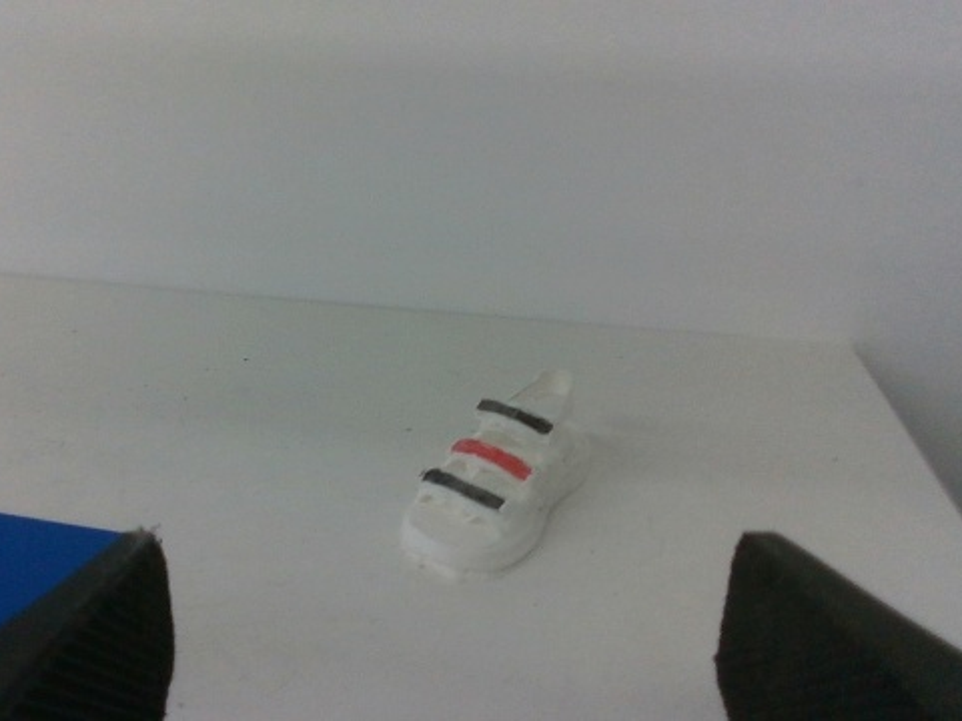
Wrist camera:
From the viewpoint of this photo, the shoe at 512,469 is 40.9 cm away.
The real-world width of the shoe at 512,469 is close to 5.5 cm.
